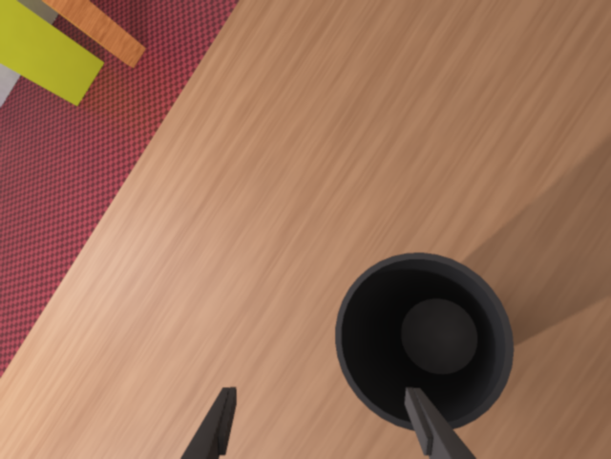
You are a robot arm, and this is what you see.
the spot at <109, 182> observed depth (inches) = 57.5
farther of the spot at <4, 238> and the cup at <424, 338> = spot at <4, 238>
range to the spot at <207, 132> (inches) = 15.1
range the spot at <470, 341> to the spot at <452, 217> (inches) = 3.2
camera-to-spot at <61, 129> distance (inches) = 64.3
camera-to-spot at <534, 221> distance (inches) = 10.3
distance the cup at <424, 338> to the spot at <109, 182> (inches) = 56.7
estimated depth of the spot at <452, 217> (inches) = 11.1
